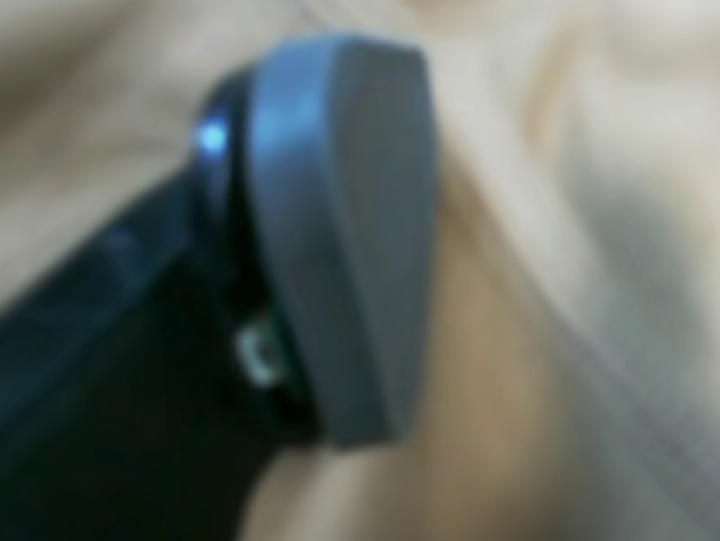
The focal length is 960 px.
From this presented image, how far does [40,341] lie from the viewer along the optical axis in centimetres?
7.8

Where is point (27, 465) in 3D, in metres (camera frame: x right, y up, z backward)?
(-0.020, -0.012, -0.071)

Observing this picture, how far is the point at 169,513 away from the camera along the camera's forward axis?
0.280 ft

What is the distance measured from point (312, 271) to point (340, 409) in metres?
0.015

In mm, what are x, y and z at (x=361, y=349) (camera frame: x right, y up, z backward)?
(1, -7, -91)

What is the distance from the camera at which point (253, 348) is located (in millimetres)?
92

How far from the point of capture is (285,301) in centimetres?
8.9

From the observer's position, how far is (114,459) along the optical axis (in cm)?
7.9

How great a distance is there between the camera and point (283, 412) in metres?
0.097

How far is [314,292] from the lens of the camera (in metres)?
0.088

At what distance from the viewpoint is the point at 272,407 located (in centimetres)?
9.5

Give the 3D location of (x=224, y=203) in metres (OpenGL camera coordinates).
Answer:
(-0.011, 0.006, -0.086)

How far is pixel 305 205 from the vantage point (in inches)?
3.32
